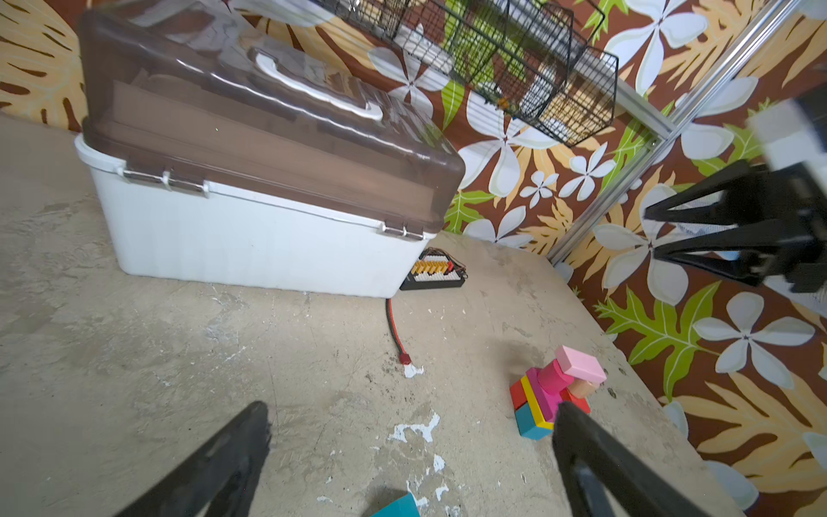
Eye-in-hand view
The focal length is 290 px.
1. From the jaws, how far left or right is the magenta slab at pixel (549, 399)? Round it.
Right by 17 cm.
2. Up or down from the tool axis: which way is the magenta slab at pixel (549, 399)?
Down.
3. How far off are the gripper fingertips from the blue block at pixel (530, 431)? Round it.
35 cm.
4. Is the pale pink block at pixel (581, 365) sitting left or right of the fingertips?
Right.
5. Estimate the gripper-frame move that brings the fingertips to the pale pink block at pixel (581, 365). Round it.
Right by 21 cm, down by 18 cm, forward by 20 cm.
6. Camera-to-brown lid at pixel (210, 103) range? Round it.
22 cm.
